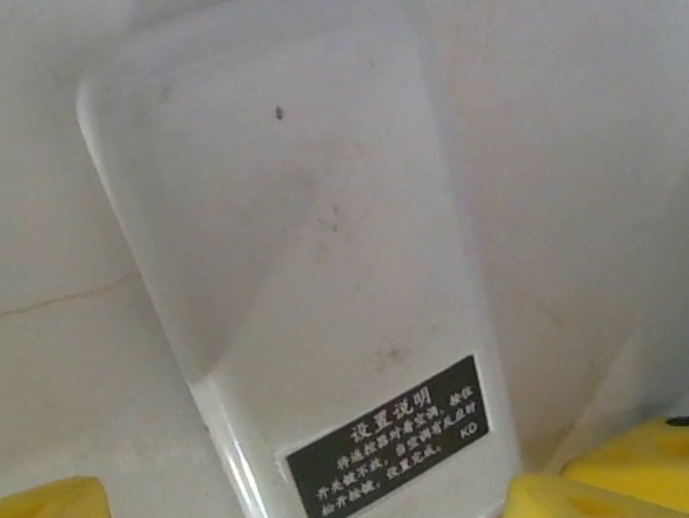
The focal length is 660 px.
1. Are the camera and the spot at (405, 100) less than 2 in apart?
no
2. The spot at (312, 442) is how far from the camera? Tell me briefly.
It's about 4.0 in away.
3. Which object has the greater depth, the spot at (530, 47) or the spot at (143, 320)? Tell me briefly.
the spot at (530, 47)
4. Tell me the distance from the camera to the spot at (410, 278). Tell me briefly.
The depth is 4.1 in.
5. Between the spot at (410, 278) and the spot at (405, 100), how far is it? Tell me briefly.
Looks like 1.1 in.
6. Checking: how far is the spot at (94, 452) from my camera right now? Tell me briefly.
The camera is 4.1 in from the spot at (94, 452).
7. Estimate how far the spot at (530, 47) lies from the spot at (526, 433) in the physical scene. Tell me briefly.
About 3.3 in.
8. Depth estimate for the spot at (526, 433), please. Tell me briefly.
The camera is 6.0 in from the spot at (526, 433).
